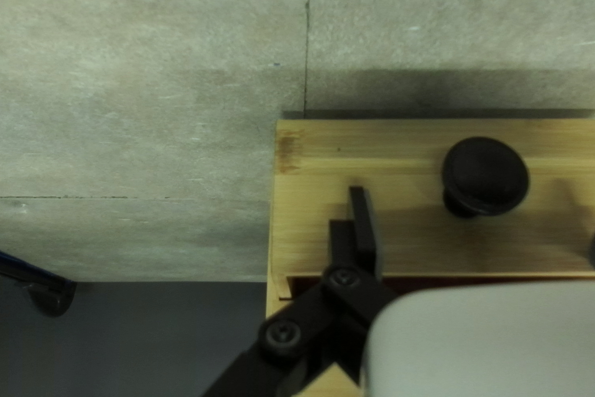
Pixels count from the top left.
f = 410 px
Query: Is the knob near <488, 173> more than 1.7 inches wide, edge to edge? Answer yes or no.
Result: no
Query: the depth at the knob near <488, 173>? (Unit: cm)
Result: Its depth is about 15.9 centimeters.
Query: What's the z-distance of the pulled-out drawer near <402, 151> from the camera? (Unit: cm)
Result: 17.6 centimeters from the camera.
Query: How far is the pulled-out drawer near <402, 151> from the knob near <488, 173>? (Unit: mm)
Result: approx 36 millimeters
